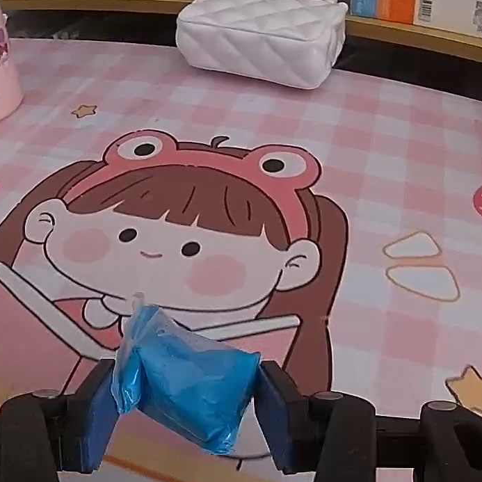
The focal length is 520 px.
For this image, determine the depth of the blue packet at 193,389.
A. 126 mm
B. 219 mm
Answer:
A
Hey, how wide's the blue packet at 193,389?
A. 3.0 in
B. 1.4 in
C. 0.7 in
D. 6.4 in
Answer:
B
